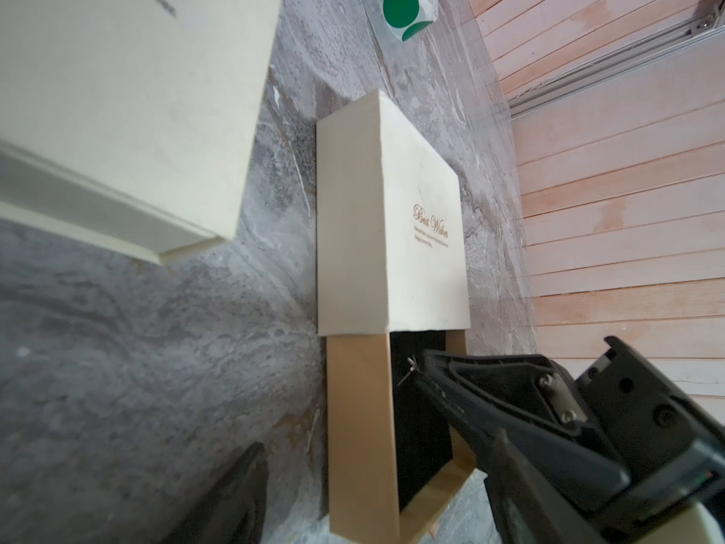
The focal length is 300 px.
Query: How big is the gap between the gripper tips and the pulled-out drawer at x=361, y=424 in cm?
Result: 1.6 centimetres
